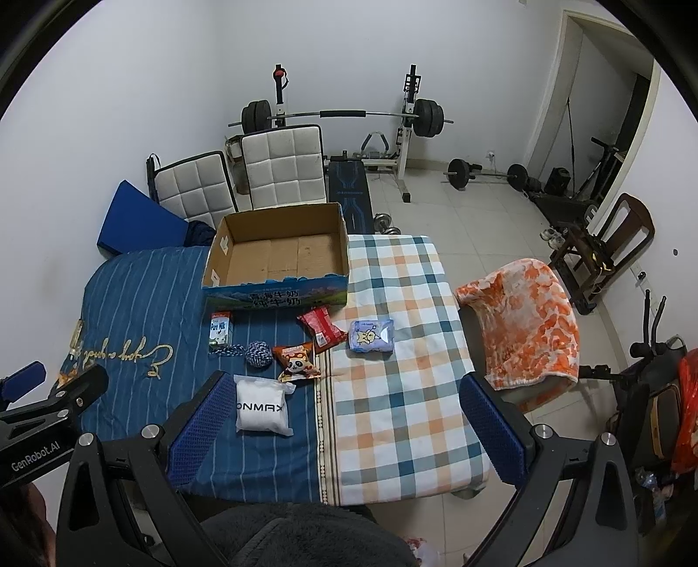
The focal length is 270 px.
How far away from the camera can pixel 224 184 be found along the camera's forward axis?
104.2cm

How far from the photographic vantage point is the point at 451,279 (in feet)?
5.20

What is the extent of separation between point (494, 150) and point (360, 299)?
2.55 m

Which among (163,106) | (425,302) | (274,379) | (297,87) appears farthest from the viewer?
(297,87)

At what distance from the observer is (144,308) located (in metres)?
0.58

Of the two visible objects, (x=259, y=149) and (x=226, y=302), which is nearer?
(x=226, y=302)

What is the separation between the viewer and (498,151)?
213.8 centimetres

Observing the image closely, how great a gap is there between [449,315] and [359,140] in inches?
77.87

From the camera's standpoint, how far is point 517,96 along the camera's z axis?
1594mm

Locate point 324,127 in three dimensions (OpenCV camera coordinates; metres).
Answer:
(-0.209, -1.395, 1.890)

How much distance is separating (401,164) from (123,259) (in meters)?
2.09

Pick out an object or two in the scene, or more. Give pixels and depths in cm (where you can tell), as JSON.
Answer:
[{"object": "rope ball toy", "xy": [258, 352]}, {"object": "orange blanket", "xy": [528, 323], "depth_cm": 59.8}, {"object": "open cardboard box", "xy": [279, 292], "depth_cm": 55.8}, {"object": "panda snack bag", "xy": [298, 361], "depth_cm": 51.0}, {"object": "pale blue tissue pack", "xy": [372, 336], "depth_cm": 56.3}, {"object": "milk carton", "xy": [219, 328], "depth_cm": 55.8}]

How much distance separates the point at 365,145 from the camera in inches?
80.64

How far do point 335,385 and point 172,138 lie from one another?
1442 mm

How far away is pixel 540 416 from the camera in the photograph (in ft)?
3.50

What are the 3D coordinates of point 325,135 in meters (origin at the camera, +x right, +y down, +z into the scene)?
(-0.206, -1.350, 1.956)

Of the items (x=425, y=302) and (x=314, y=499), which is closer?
(x=314, y=499)

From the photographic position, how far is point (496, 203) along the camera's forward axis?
2139mm
